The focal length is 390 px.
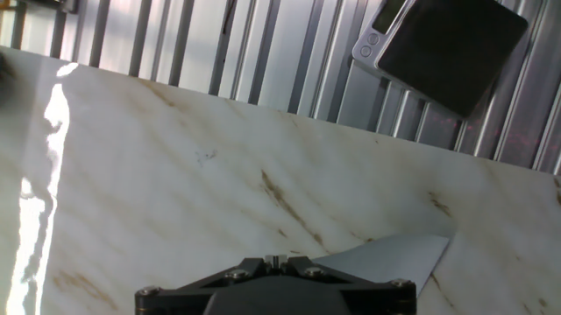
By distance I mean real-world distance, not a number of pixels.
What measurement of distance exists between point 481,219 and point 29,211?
457mm

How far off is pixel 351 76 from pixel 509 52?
0.14m

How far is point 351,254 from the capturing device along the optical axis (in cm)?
40.1

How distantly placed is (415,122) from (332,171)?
0.306ft

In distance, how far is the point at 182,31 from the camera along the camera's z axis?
383 millimetres

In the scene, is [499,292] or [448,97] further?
[499,292]

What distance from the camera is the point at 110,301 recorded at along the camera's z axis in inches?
16.52

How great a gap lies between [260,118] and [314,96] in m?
0.06

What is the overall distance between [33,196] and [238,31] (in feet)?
0.88

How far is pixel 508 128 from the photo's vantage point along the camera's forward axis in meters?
0.38

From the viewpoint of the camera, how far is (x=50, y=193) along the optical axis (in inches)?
16.01

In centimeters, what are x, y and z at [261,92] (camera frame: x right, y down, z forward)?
(-2.1, -6.0, 38.7)

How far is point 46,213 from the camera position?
1.344 feet

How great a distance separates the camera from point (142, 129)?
394mm

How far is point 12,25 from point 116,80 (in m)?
0.12

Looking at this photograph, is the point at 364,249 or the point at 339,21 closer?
the point at 339,21

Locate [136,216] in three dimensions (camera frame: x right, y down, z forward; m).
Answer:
(-0.150, 0.064, 0.406)

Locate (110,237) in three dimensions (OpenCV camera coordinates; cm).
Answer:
(-17.8, 8.6, 41.0)

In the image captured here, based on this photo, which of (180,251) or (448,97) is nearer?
(448,97)

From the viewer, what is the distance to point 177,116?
1.285 ft

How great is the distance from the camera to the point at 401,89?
1.251ft
